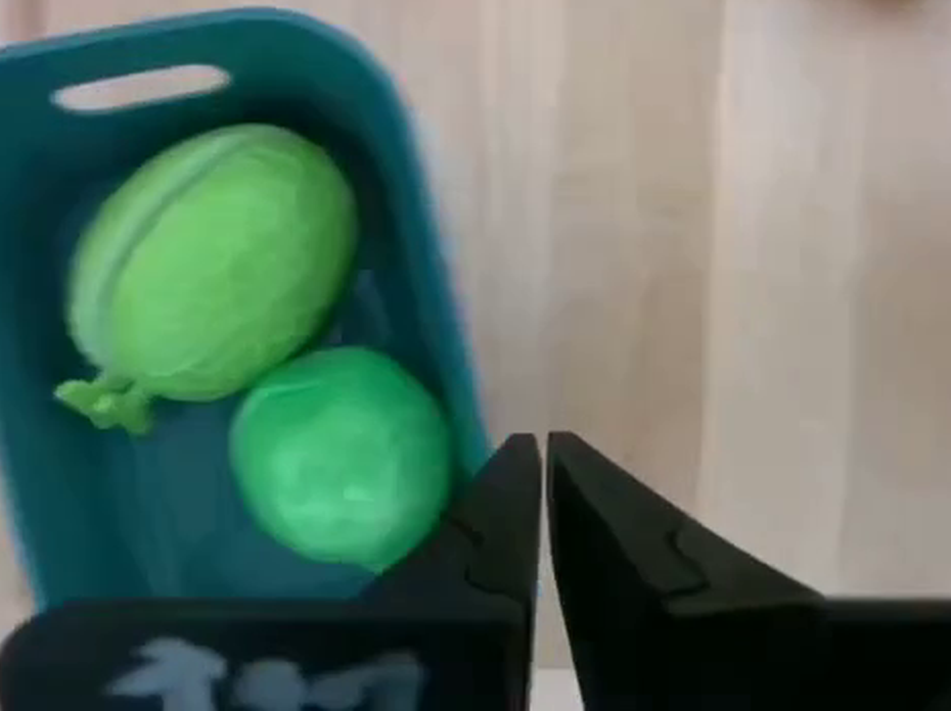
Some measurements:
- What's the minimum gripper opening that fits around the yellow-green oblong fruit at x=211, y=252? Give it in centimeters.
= 6.9
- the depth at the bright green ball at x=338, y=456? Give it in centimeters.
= 13.9
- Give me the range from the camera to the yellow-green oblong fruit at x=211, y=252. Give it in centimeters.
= 13.6
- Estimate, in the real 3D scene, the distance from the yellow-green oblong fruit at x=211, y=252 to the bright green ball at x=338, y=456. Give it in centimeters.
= 5.0
